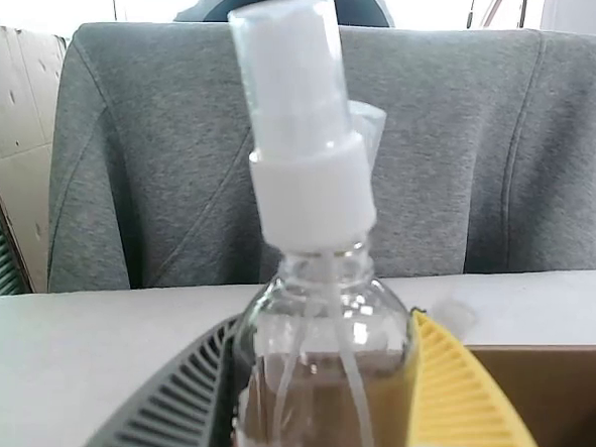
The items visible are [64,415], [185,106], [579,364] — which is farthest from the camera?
[185,106]

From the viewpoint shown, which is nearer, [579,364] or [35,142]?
[579,364]

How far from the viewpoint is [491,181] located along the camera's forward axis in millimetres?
392

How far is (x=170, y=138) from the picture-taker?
1.184 ft

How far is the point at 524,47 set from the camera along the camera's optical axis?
348 millimetres

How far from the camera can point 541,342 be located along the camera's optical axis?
279 mm

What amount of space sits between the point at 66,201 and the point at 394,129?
26.3cm

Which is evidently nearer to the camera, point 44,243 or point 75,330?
point 75,330

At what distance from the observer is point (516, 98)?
1.183 feet

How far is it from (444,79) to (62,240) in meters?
0.32

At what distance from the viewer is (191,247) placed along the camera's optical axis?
391mm

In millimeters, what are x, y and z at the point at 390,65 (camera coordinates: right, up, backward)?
(67, 114, -329)

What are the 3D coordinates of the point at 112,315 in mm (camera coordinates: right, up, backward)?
(-125, -62, -310)

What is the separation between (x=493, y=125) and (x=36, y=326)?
36.2 centimetres

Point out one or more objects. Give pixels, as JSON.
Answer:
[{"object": "capped spray bottle", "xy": [326, 390]}]

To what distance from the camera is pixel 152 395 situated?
9.0 cm

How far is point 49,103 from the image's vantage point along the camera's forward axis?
1.03 metres

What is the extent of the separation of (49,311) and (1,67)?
77.6 centimetres
